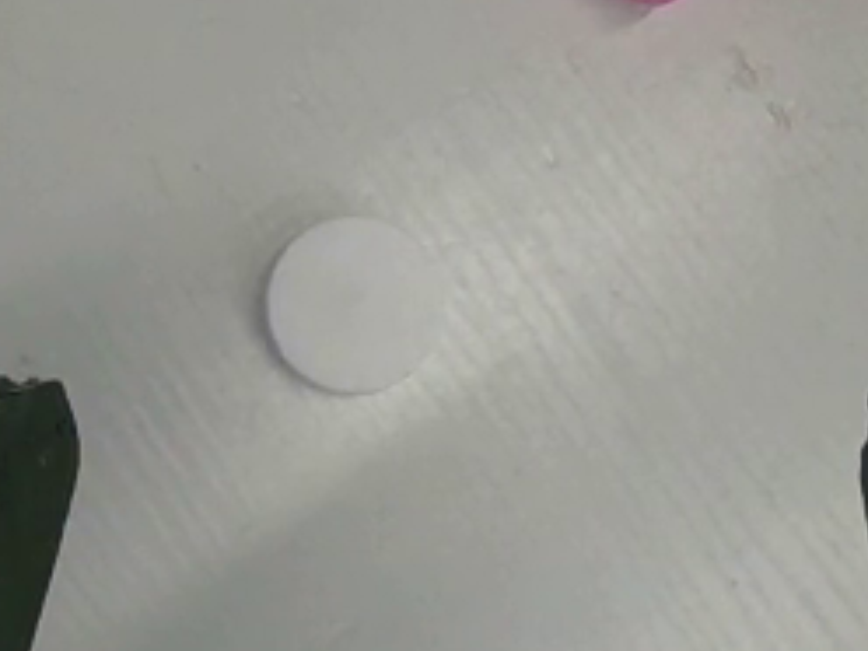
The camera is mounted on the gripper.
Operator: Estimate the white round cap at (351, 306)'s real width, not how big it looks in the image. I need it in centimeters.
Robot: 4.1
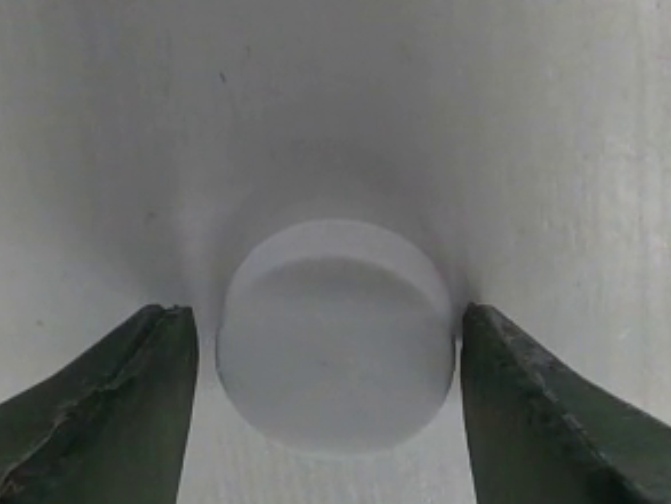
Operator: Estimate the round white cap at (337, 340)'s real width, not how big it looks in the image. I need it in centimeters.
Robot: 3.7
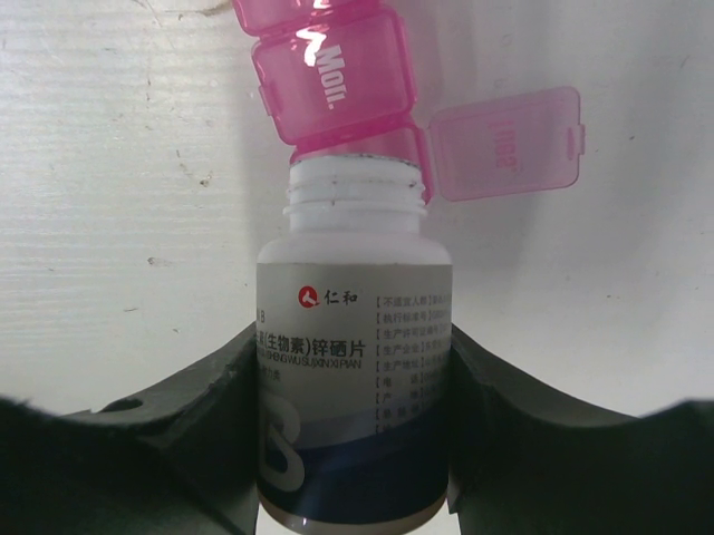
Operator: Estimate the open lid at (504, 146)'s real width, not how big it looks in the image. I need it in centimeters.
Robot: 2.7
